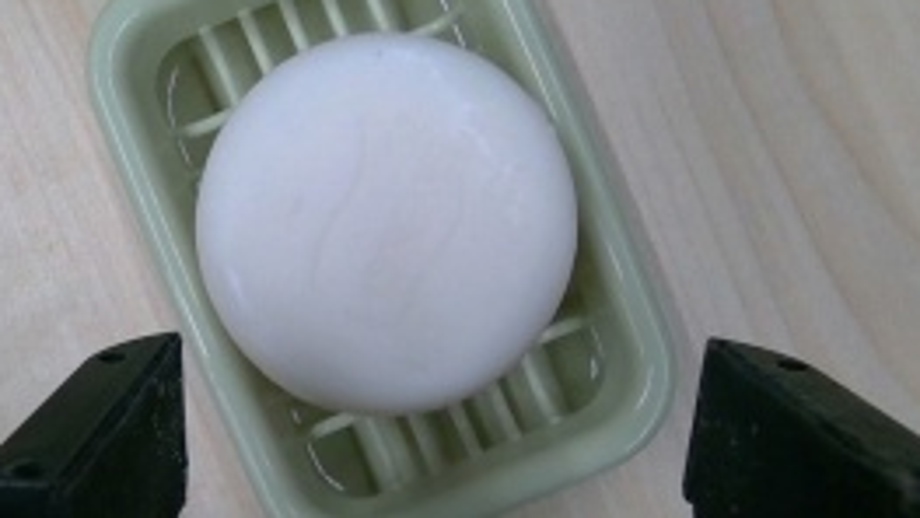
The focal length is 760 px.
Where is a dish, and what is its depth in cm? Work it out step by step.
Pixel: (627, 327)
Edge pixels: (176, 306), (595, 128)
Size in pixels = sqrt((595 - 176)^2 + (306 - 128)^2) = 455 px
True size ≈ 8.6 cm
Distance from the camera = focal length * true size / size in pixels = 760 * 8.6 / 455 = 14.4 cm
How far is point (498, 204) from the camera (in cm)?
12.4
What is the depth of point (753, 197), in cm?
17.6
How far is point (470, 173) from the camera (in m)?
0.124
